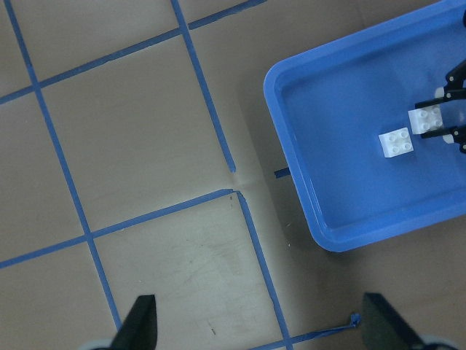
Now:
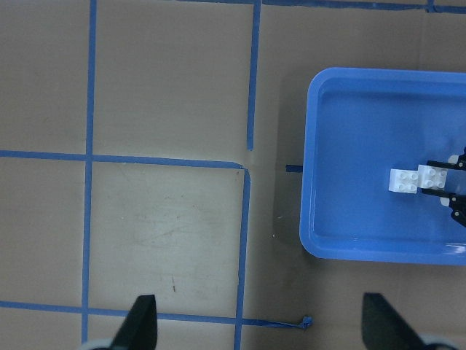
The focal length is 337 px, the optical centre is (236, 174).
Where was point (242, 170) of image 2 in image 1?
[234, 194]
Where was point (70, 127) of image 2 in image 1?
[62, 214]
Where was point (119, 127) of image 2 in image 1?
[104, 197]
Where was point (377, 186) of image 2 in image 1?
[372, 157]
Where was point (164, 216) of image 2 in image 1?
[177, 265]
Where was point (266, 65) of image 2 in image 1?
[217, 85]
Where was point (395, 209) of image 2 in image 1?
[399, 174]
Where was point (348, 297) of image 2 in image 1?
[388, 278]
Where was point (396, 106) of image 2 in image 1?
[358, 72]
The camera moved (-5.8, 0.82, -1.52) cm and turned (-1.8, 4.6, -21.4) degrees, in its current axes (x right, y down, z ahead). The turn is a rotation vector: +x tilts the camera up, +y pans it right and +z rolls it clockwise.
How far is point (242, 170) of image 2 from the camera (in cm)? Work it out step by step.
In image 1: (234, 194)
Lens distortion: small
With the camera's turn undone = (234, 194) rotated by (1.8, -4.6, 21.4) degrees = (202, 177)
Disparity in x = 202 − 242 = -40 px
Pixels from centre = 202 − 236 = -34 px
Depth = (focal length × move right − pixels from centre × move ahead) / disparity = (337 × (-5.8) − (-34) × (-1.52)) / (-40) = (-1954.6 − 51.68) / (-40) = -2006.28 / (-40) = 50.2 cm
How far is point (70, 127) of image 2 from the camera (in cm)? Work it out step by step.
In image 1: (62, 214)
Lens distortion: small
With the camera's turn undone = (62, 214) rotated by (1.8, -4.6, 21.4) degrees = (26, 131)
Disparity in x = 26 − 70 = -44 px
Pixels from centre = 26 − 236 = -210 px
Depth = (focal length × move right − pixels from centre × move ahead) / disparity = (337 × (-5.8) − (-210) × (-1.52)) / (-44) = (-1954.6 − 319.2) / (-44) = -2273.8 / (-44) = 51.7 cm
